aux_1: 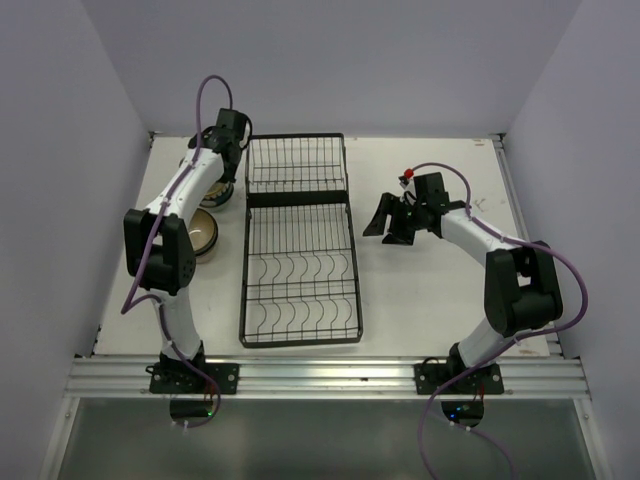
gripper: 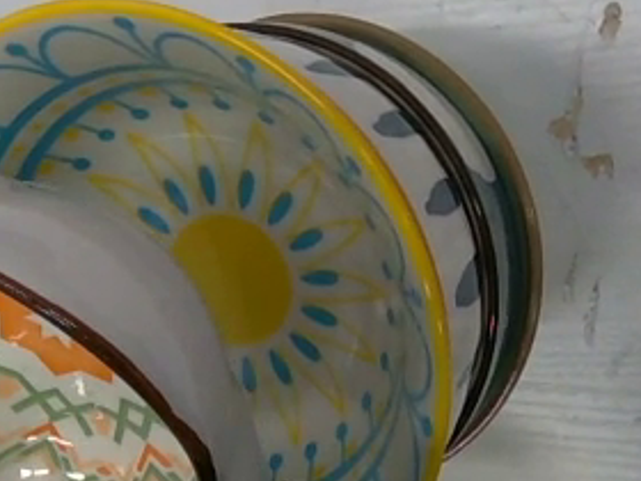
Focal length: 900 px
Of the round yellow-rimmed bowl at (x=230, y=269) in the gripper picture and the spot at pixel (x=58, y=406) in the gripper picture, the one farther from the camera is the round yellow-rimmed bowl at (x=230, y=269) in the gripper picture.
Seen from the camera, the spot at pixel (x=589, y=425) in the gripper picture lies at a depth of 26 cm.
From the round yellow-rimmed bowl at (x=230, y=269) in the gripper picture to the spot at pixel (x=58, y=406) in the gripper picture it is 5 cm.
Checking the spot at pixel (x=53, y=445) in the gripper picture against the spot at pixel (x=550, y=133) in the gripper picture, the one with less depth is the spot at pixel (x=53, y=445) in the gripper picture.
